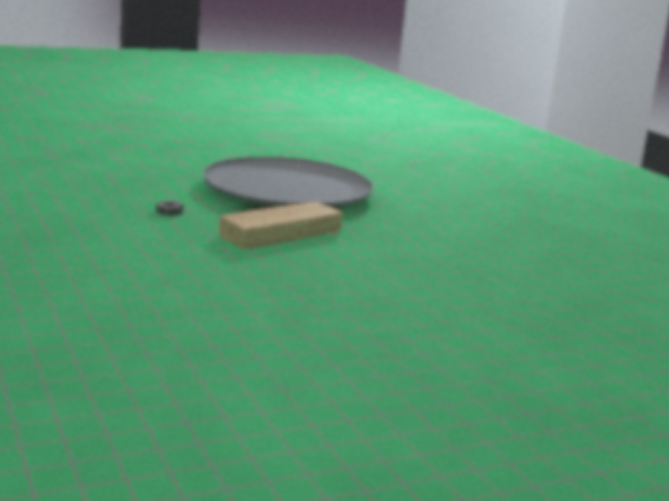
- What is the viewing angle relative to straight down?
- 71°
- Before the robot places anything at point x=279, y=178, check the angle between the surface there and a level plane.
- 1°
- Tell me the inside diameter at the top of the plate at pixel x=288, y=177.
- 167 millimeters
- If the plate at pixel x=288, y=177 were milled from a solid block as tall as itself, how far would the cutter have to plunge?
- 11 millimeters
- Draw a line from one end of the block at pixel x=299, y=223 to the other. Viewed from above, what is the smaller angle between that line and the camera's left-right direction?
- 41°
